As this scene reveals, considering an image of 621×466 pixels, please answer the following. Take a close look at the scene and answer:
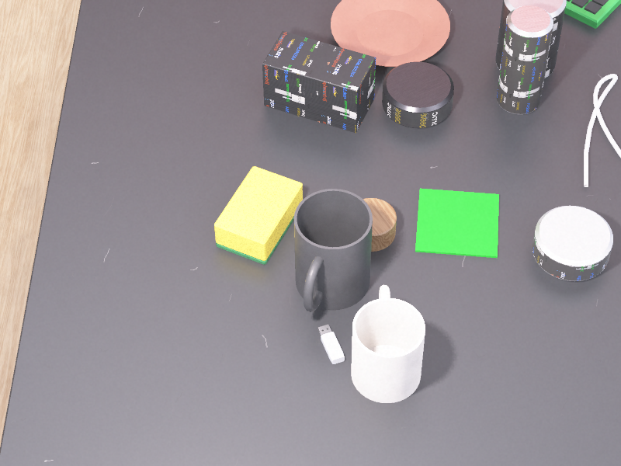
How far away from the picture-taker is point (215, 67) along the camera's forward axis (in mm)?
1774

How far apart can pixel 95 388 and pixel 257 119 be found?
412mm

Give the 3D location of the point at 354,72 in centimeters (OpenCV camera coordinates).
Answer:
(5.1, -18.7, 166.5)

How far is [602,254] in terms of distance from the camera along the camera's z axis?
60.75 inches

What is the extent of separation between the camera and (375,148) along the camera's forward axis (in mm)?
1687

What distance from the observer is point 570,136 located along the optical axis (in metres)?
1.698

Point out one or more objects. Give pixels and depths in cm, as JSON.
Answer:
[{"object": "plate", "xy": [391, 29], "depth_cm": 180.9}]

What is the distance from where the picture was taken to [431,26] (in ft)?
5.917

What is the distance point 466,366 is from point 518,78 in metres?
0.373

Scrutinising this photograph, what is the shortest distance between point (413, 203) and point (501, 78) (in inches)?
7.62

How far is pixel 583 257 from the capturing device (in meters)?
1.539

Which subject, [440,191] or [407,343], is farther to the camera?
[440,191]

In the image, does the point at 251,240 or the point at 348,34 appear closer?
the point at 251,240

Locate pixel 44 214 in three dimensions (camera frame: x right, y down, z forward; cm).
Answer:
(-30.3, -2.1, 162.7)

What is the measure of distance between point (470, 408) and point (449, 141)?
0.369m

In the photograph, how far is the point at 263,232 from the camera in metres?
1.558

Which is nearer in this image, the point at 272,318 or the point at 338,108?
the point at 272,318

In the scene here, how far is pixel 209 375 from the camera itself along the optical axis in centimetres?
148.9
